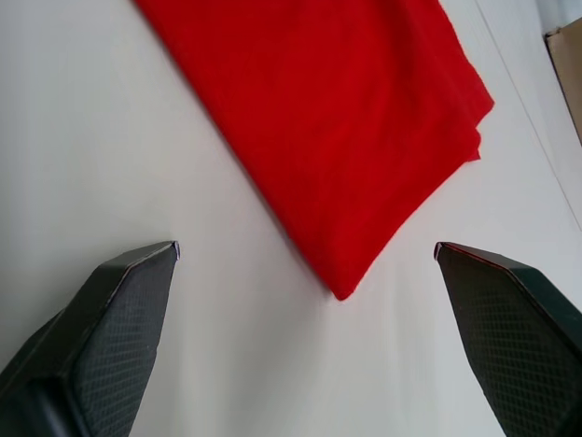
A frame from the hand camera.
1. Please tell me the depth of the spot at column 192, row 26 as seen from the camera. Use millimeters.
112 mm
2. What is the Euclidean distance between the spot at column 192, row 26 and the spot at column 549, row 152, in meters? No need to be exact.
0.32 m
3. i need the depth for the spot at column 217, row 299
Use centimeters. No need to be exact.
10 cm
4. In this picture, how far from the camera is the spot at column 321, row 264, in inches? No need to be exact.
5 in
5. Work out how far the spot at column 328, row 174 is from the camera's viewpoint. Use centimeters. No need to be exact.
13 cm
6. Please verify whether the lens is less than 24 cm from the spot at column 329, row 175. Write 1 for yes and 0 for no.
1
